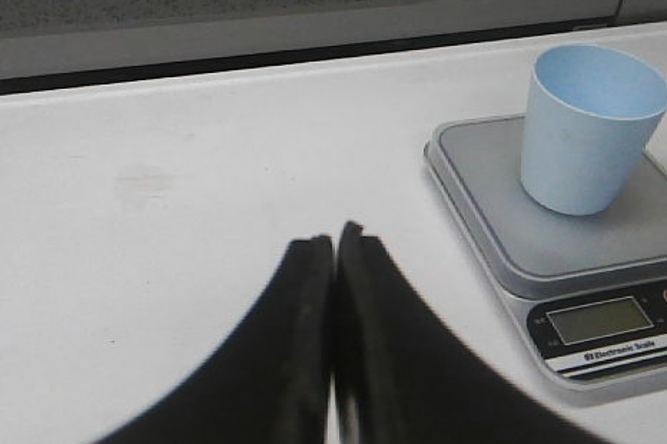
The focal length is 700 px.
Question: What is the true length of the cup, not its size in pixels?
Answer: Roughly 99 mm at its longest.

